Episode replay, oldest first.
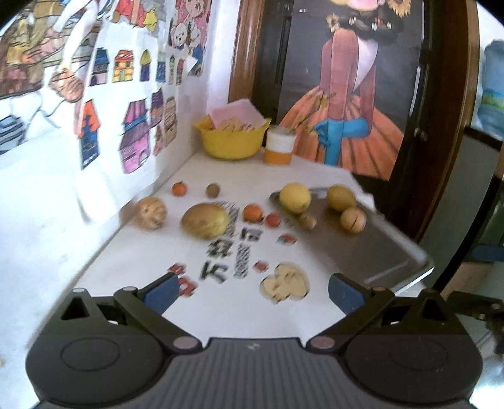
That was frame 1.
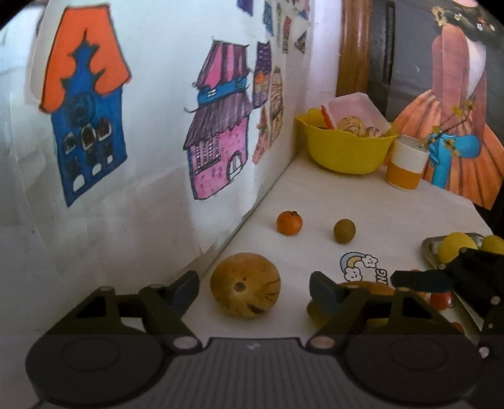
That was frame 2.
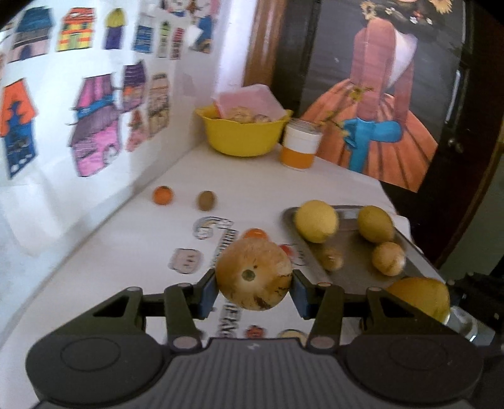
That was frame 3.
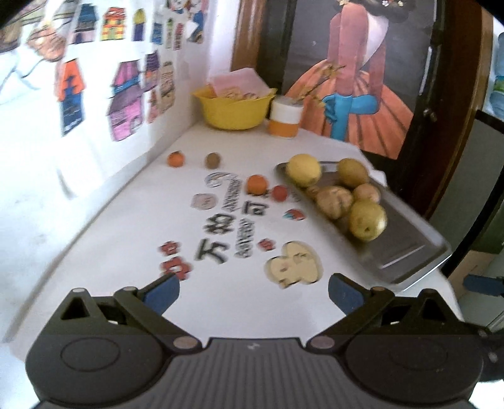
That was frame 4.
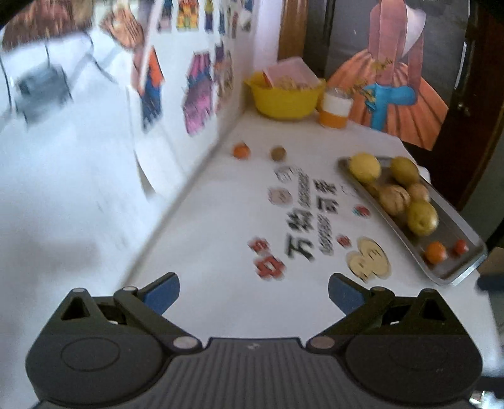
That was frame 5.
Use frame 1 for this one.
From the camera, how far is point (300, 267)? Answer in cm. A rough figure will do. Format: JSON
{"estimate_cm": 31}
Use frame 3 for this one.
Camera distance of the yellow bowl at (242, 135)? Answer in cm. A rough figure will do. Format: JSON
{"estimate_cm": 45}
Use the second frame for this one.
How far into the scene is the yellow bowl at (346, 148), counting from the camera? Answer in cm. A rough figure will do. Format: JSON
{"estimate_cm": 37}
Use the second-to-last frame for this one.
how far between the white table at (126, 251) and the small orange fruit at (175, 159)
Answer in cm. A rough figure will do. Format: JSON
{"estimate_cm": 21}
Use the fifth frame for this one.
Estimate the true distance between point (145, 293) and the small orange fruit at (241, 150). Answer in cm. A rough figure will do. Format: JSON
{"estimate_cm": 33}
